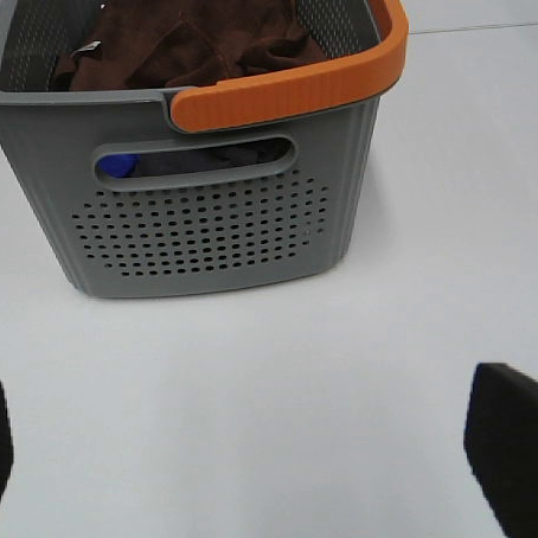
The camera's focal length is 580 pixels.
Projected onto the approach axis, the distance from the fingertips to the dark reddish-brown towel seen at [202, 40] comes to 41.9 centimeters.
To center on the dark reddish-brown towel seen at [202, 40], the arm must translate left.
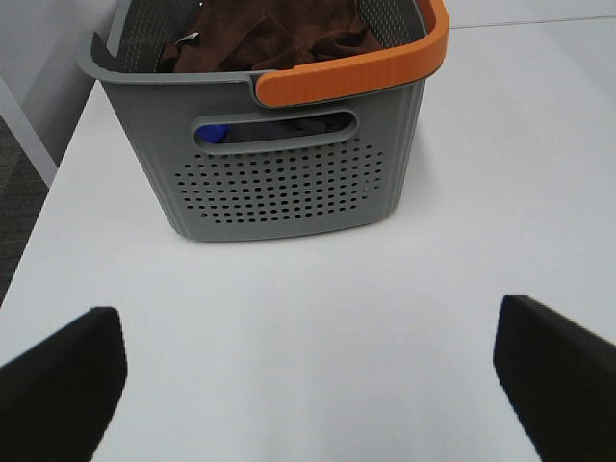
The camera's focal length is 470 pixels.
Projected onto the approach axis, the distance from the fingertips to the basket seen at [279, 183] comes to 27.0 centimeters.
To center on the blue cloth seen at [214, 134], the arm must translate left.
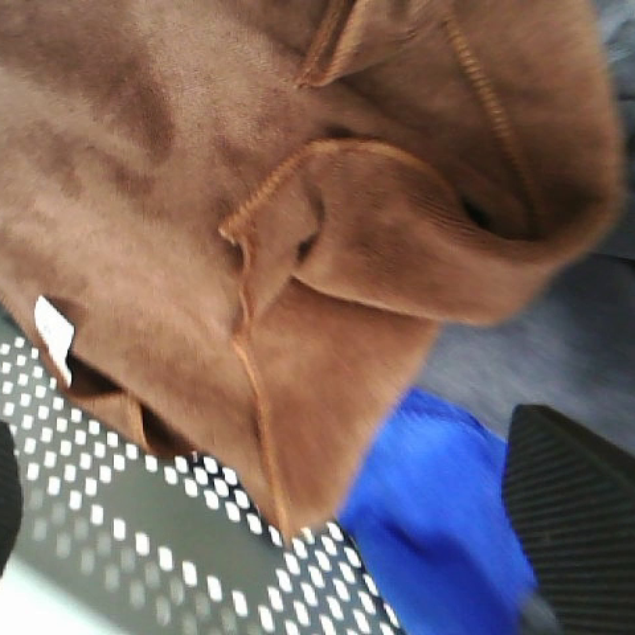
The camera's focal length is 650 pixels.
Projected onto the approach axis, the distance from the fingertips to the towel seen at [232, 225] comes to 8.4 centimeters.
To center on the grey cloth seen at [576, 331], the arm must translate right.
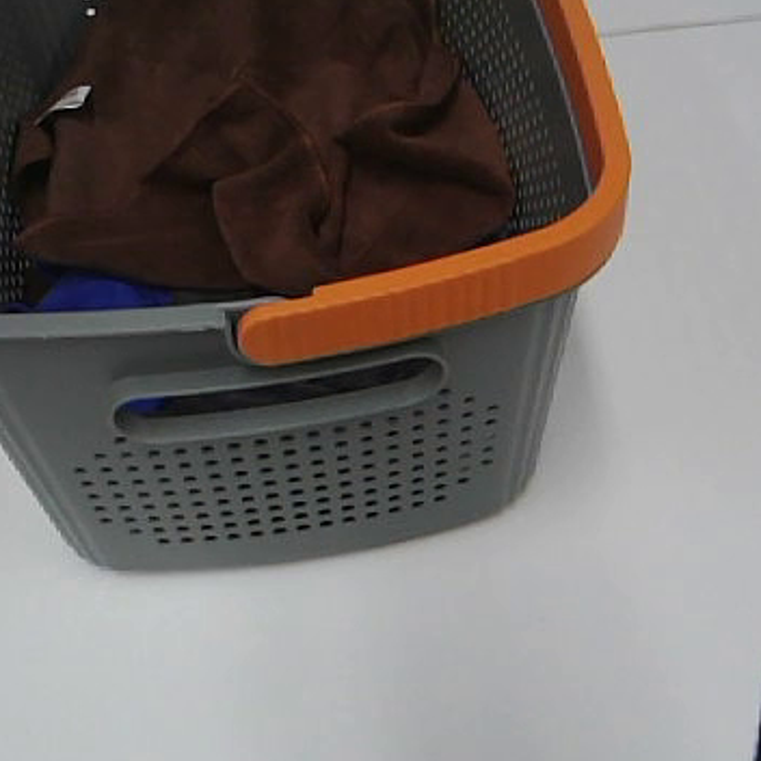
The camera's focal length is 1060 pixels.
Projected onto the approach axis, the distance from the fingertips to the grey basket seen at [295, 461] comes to 28.8 centimeters.
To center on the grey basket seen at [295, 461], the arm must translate left.
